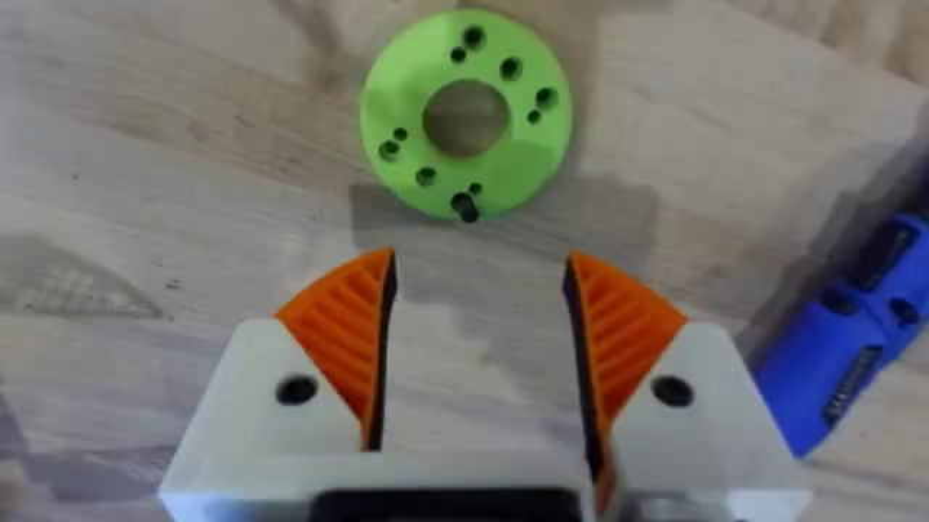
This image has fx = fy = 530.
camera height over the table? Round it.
It's 24 cm up.

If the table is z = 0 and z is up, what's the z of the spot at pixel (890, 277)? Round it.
It's 3 cm up.

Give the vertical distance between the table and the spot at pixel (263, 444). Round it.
It's 17 cm up.

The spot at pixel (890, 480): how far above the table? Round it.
Its height is 0 cm.

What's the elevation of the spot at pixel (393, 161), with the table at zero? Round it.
It's 2 cm up.

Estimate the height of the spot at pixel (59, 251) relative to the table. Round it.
It's 0 cm up.

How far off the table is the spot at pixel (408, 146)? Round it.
It's 2 cm up.

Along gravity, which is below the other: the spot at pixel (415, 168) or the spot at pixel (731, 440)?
It's the spot at pixel (415, 168).

